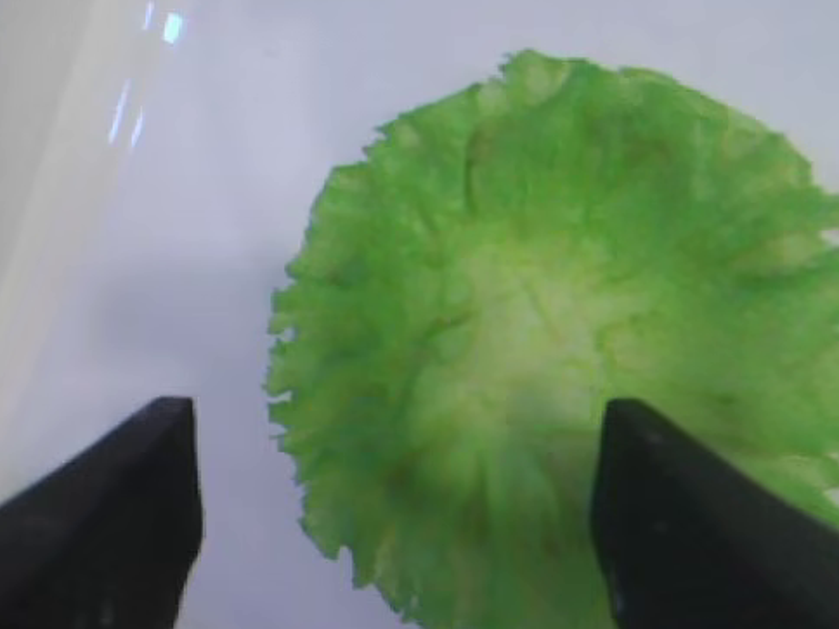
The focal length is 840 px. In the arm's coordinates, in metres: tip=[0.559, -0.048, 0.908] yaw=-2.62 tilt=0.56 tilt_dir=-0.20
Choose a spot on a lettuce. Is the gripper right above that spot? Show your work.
Lettuce: at (569, 331)
Spot straight below the gripper: (502, 409)
Error right in the image: about 0.013 m
Error up in the image: about 0.016 m
Image right, in the arm's axes = (cos(yaw), sin(yaw)) = (cos(-2.62), sin(-2.62)) = (-0.867, -0.498)
Image up, in the arm's axes = (-sin(yaw), cos(yaw)) = (0.498, -0.867)
Move = error right * image right + error up * image up = 0.013 * (-0.867, -0.498) + 0.016 * (0.498, -0.867) = (-0.003, -0.020) m
New position = tip + move = (0.559, -0.048) + (-0.003, -0.020) = (0.556, -0.068) m
Distance to move = sqrt((-0.003)^2 + (-0.020)^2) = 0.02022 m
Lined up (within 0.02 m)? 0.02022 >= 0.02, so no
